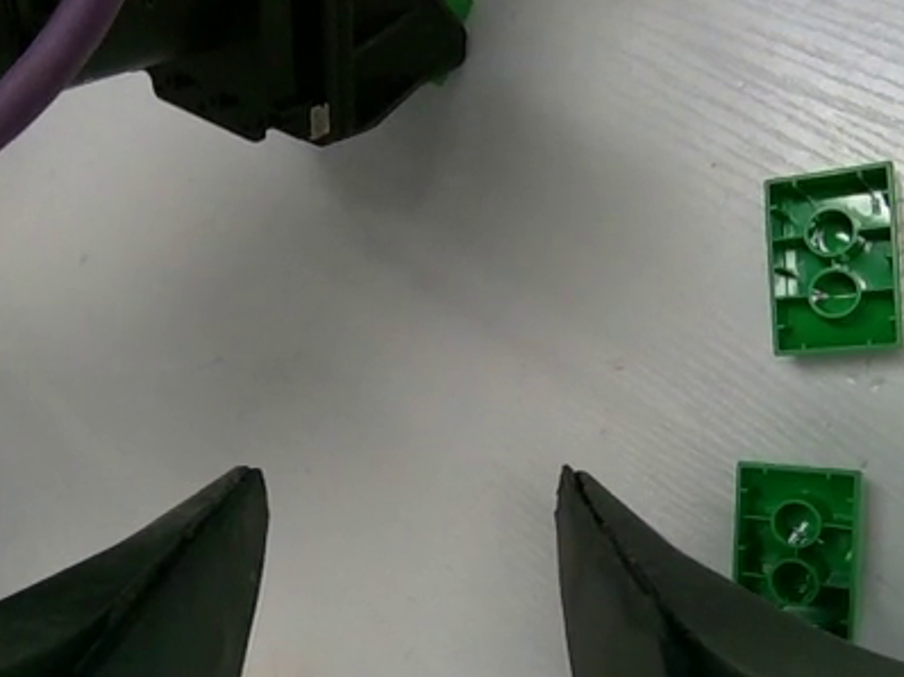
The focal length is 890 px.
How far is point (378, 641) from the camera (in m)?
0.336
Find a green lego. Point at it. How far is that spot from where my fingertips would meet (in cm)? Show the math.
Where the fingertips would meet: pixel (410, 490), depth ≈ 14.9 cm
Green lego: pixel (834, 241), depth ≈ 23.6 cm
Forward = object depth - fingertip depth = 23.6 - 14.9 = 8.7 cm
Right of the fingertips ≈ 10.9 cm
Down from the fingertips ≈ -5.6 cm
Straight-line distance = sqrt(forward^2 + right^2 + down^2) = sqrt(8.7^2 + 10.9^2 + (-5.6)^2) = 15.0 cm
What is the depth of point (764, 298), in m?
0.262
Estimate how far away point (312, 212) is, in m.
0.347
